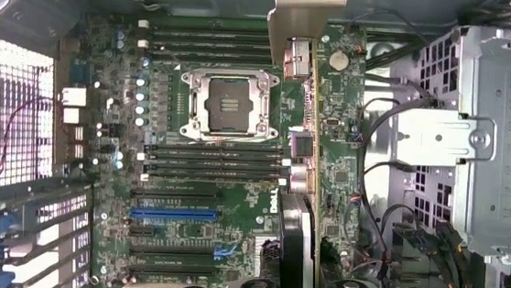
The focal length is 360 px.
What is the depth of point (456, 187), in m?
0.31
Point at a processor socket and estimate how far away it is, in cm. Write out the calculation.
Location: (229, 99)
Opposite edges: (189, 104), (269, 106)
Span in pixels = √((269 - 189)² + (106 - 104)²) = 80 px
Physical span ≈ 8.3 cm
Depth = focal length · physical span / span in pixels = 360 · 8.3 / 80 = 37.4 cm
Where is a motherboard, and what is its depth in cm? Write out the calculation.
Location: (204, 132)
Opposite edges: (86, 164), (356, 156)
Span in pixels = √((356 - 86)² + (164 - 156)²) = 270 px
Physical span ≈ 28.4 cm
Depth = focal length · physical span / span in pixels = 360 · 28.4 / 270 = 37.9 cm
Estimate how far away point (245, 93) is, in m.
0.38
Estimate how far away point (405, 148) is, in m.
0.31
